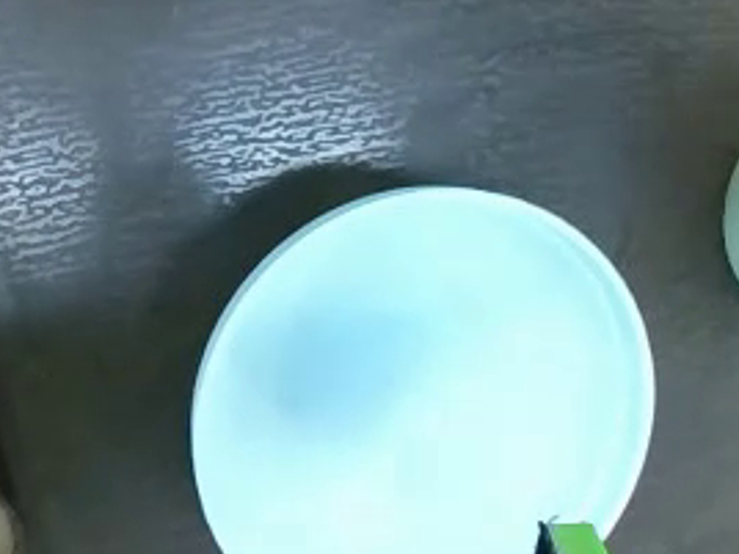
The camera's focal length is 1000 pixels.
[request] Depth comparison between the surface at (522, 64) and the surface at (522, 337): which is farther?
[reply] the surface at (522, 64)
[request] distance camera the surface at (539, 235)
Give it in mm.
[reply] 224 millimeters
[request] depth from camera for the surface at (580, 268)
Give it in mm.
[reply] 229 millimeters
[request] How far is the surface at (522, 337) to the surface at (373, 125) in mm?
[reply] 75 millimeters
[request] Kindly provide the distance between the surface at (690, 75) and the surface at (503, 114). Give it in mm.
[reply] 64 millimeters
[request] Depth of the surface at (503, 114) from the viewer in mm?
[reply] 276 millimeters
[request] Camera-to-surface at (373, 125) range in mm?
[reply] 267 millimeters
